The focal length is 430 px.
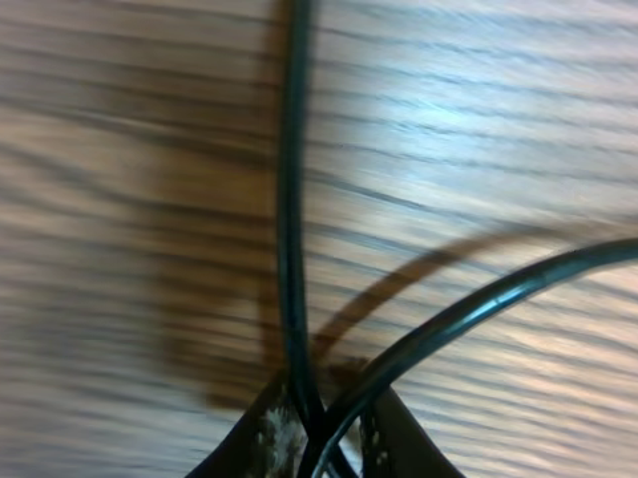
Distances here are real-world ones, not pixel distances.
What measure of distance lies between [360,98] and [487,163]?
0.029 meters

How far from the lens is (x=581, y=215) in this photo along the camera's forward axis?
91 mm

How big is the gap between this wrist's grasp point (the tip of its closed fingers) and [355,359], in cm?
0.9

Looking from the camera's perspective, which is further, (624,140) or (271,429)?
(624,140)

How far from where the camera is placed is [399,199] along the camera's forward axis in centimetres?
8.8

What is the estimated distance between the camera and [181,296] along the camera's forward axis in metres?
0.091

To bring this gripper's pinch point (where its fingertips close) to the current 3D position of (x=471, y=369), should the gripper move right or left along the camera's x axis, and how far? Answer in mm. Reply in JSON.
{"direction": "right", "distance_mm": 32}

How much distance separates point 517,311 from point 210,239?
6.8 cm

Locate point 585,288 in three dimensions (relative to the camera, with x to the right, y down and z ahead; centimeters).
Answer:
(6.0, 1.1, 9.4)

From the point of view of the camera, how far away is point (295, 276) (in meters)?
0.091

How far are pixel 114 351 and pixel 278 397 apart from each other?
1.61 inches

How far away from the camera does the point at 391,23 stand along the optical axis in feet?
0.267

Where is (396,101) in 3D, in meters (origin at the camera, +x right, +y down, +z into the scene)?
(0.015, -0.027, 0.084)

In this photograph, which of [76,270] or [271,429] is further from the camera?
[76,270]

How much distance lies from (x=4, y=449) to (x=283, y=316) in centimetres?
7.0

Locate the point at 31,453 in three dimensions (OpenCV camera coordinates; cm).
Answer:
(-6.4, 4.8, 9.8)

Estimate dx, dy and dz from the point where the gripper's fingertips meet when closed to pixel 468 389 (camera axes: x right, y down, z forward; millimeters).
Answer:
(32, 1, 3)

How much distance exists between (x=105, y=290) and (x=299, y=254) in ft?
0.134

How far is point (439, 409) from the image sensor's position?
0.324ft

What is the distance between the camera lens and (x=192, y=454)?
9.9 centimetres

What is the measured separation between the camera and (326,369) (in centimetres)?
9.5

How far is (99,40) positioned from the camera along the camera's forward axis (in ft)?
0.265

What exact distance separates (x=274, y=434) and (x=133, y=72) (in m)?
0.069
